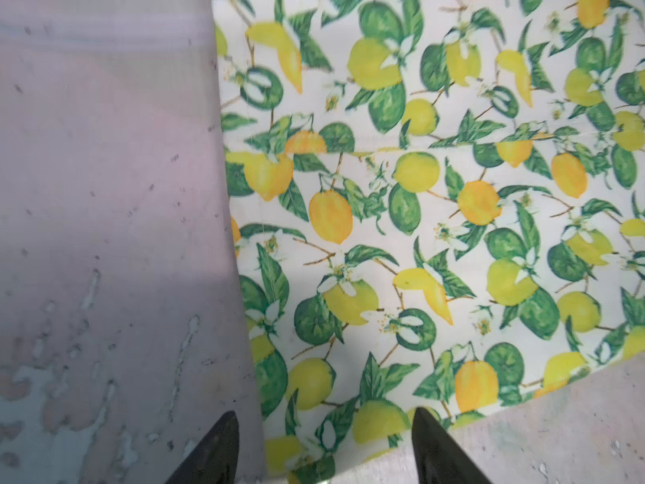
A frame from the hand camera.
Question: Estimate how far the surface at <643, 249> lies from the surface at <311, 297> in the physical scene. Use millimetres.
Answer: Somewhere around 185 mm.

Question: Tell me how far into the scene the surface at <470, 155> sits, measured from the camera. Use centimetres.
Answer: The depth is 14.9 cm.

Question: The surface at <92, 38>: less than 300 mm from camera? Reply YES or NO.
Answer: YES

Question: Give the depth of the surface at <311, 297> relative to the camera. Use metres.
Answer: Approximately 0.124 m.

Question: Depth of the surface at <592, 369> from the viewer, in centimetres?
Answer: About 13.4 cm.

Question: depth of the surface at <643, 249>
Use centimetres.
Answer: Its depth is about 14.8 cm.

